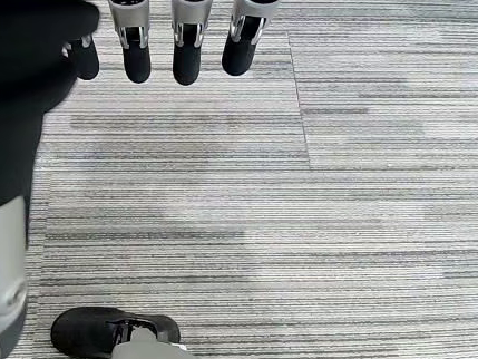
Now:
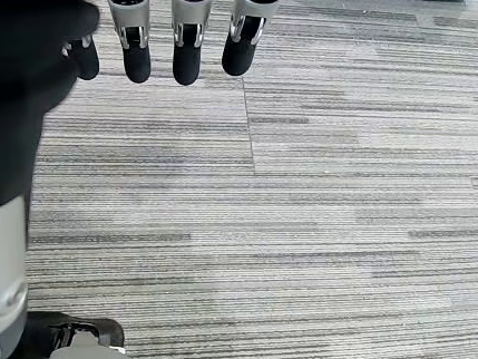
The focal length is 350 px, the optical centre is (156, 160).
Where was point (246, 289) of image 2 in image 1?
[305, 289]
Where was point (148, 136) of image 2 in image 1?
[196, 131]
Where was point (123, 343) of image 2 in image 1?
[179, 341]
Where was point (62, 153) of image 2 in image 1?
[112, 149]
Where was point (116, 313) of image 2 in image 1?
[170, 311]
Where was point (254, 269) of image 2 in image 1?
[313, 268]
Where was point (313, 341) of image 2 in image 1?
[380, 345]
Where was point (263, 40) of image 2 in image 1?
[313, 28]
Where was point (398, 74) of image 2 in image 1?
[466, 57]
